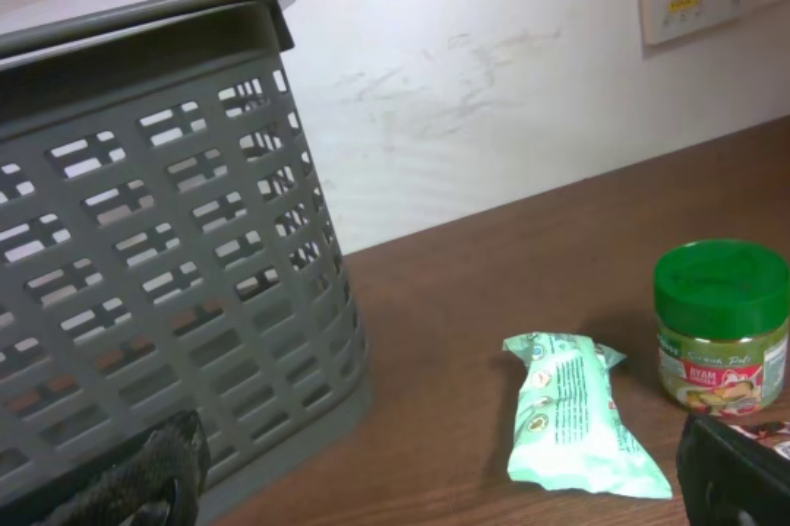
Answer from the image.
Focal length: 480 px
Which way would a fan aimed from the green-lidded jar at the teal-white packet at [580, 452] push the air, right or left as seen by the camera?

left

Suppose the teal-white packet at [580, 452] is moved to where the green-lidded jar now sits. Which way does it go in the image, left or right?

right

